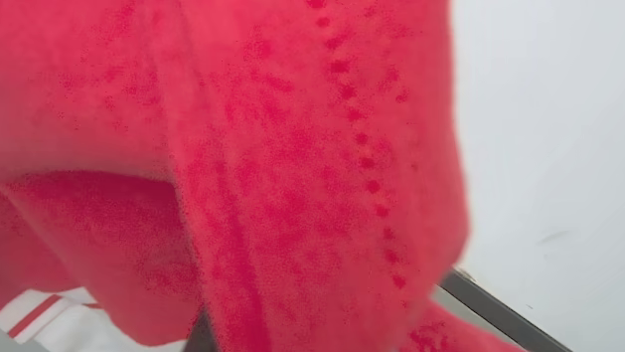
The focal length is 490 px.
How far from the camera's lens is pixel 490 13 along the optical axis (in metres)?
0.531

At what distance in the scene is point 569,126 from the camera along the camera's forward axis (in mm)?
512

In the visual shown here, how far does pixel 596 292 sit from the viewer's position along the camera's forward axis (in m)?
0.555

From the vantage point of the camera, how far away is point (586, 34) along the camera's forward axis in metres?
0.469

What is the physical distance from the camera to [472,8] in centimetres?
54.2

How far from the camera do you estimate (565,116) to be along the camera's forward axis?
20.14 inches

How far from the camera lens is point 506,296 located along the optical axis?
0.652 metres

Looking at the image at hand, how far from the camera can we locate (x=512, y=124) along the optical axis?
1.831 feet
